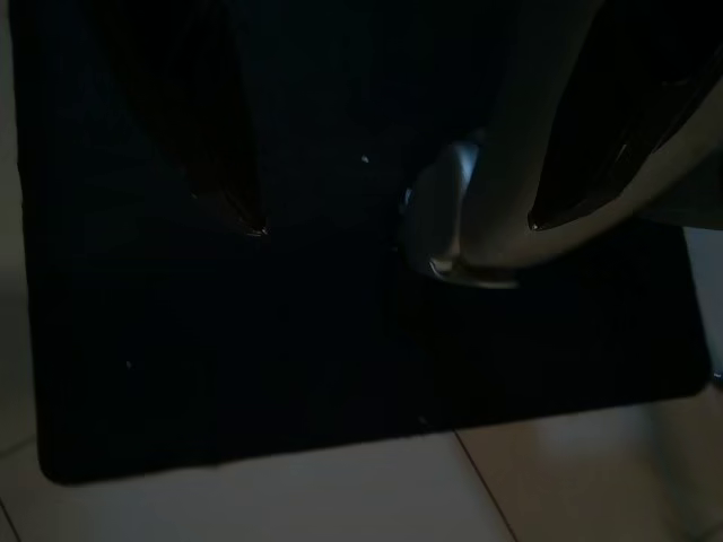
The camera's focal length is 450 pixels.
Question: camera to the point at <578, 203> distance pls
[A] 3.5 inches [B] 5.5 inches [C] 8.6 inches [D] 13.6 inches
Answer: [A] 3.5 inches

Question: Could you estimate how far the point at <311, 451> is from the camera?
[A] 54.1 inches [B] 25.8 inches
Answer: [B] 25.8 inches

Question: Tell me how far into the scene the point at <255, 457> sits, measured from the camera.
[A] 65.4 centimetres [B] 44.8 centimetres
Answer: [A] 65.4 centimetres

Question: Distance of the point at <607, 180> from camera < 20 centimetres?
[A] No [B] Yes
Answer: [B] Yes

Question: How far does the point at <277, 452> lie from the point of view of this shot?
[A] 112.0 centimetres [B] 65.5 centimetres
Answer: [B] 65.5 centimetres

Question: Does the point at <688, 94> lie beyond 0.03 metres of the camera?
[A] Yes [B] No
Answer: [A] Yes

